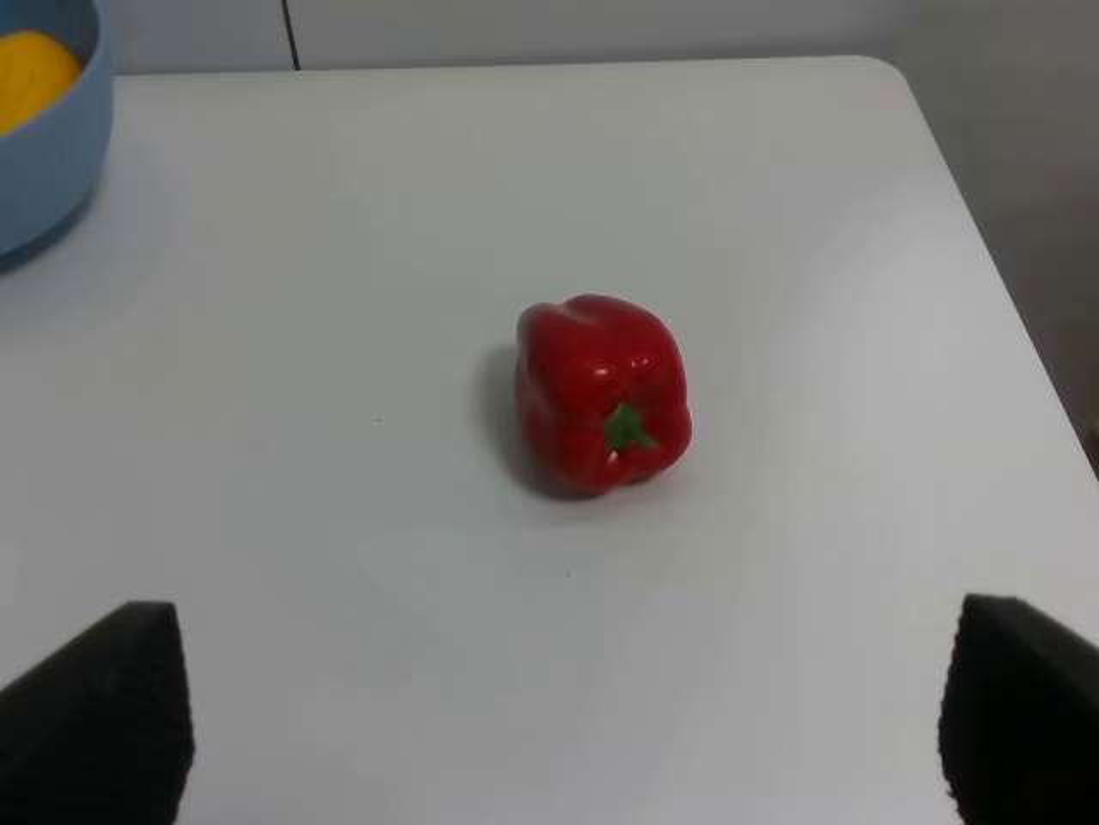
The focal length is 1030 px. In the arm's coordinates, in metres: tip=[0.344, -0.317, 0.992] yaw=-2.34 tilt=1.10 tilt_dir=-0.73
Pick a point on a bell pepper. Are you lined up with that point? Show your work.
Bell pepper: at (600, 392)
Spot straight below the gripper: below the image
Offset right in the image ≈ 0.002 m
Offset up in the image ≈ 0.226 m
Image right, in the arm's axes = (cos(yaw), sin(yaw)) = (cos(-2.34), sin(-2.34)) = (-0.696, -0.718)
Image up, in the arm's axes = (-sin(yaw), cos(yaw)) = (0.718, -0.696)
Move = offset right · image right + offset up · image up = 0.002 · (-0.696, -0.718) + 0.226 · (0.718, -0.696) = (0.161, -0.159) m
Target = tip + move = (0.344, -0.317) + (0.161, -0.159) = (0.505, -0.476) m
Length of the move = √(0.161² + (-0.159)²) = 0.226 m
Lined up (within 0.02 m)? 0.226 ≥ 0.02, so no
